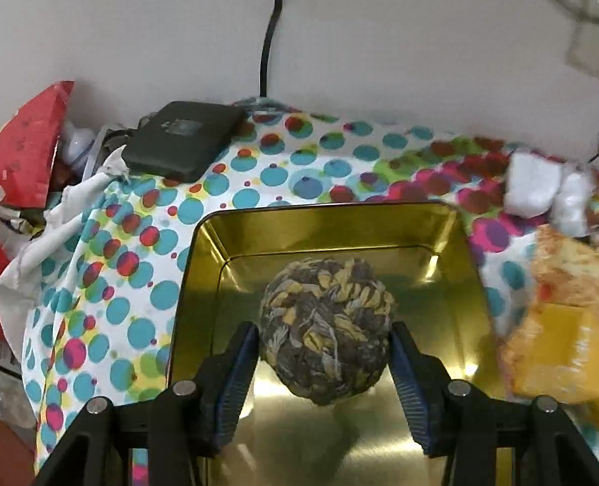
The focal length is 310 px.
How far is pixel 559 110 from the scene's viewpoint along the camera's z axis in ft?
0.711

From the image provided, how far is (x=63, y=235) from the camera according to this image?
0.247 metres

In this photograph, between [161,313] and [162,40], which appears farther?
[162,40]

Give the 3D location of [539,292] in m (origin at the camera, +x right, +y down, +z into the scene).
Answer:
(0.144, 0.030, 0.144)

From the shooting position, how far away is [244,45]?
0.264 metres

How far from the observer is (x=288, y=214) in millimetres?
177

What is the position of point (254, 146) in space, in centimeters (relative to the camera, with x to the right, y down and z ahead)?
(-4.5, -9.4, 29.2)

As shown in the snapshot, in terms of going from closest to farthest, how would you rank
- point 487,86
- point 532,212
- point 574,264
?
point 574,264 < point 532,212 < point 487,86

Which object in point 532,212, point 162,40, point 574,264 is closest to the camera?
point 574,264

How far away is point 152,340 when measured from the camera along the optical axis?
0.194 metres

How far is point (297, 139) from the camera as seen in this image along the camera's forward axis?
0.958 ft

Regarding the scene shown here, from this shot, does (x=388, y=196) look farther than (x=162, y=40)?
No

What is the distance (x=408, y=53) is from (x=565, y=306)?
0.246 meters

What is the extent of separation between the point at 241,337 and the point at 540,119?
0.347 meters

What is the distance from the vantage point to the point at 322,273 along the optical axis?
4.20 inches

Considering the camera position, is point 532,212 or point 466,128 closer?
point 532,212

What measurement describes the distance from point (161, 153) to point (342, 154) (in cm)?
17.6

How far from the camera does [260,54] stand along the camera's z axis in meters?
0.271

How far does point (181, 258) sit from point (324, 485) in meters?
0.187

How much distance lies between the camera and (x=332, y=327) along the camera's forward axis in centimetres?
9.3

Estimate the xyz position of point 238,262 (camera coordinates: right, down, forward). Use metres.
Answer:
(-0.042, 0.013, 0.213)

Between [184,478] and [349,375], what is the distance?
6.1 centimetres

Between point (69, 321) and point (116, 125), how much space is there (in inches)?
11.93
